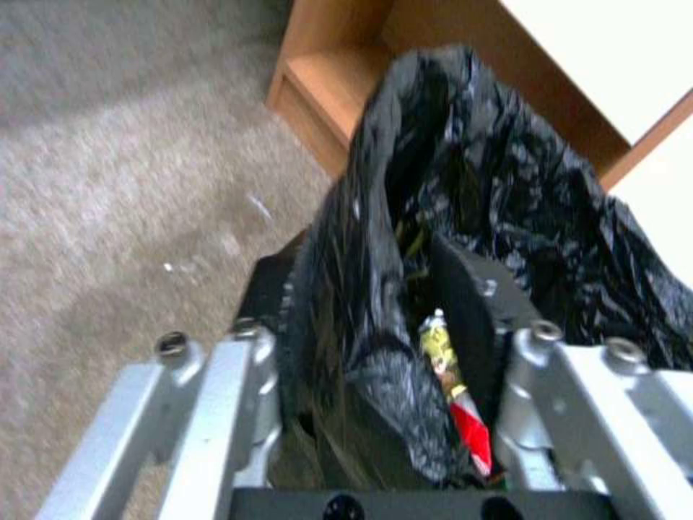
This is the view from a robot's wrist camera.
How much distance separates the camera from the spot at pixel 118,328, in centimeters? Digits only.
30.1
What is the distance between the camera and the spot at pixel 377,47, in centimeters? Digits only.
67.2
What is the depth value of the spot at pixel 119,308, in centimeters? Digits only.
31.0
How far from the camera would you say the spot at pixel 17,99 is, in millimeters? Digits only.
360
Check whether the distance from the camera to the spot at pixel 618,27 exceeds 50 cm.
no
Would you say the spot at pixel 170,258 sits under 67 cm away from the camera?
yes
